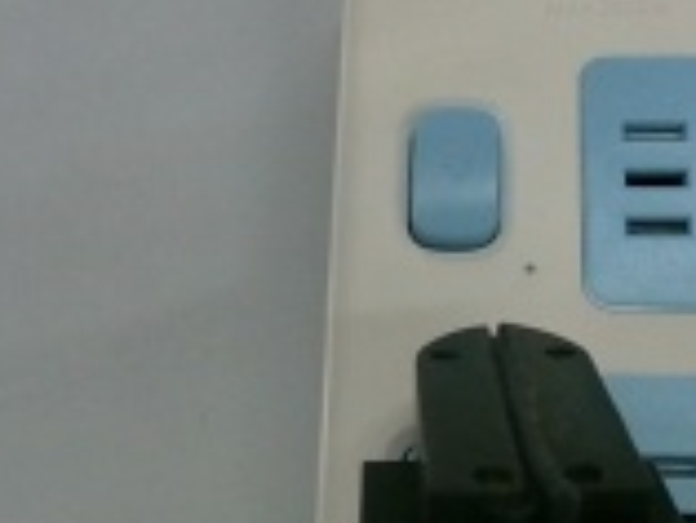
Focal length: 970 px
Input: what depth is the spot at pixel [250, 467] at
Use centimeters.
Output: 14.3 centimeters
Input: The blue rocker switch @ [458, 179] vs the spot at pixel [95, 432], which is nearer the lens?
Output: the blue rocker switch @ [458, 179]
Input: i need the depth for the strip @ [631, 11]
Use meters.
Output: 0.126 meters
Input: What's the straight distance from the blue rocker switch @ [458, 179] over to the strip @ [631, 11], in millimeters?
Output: 33 millimeters
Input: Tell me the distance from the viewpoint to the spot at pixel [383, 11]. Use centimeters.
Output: 13.1 centimeters
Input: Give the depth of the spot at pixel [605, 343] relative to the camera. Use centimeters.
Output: 11.2 centimeters
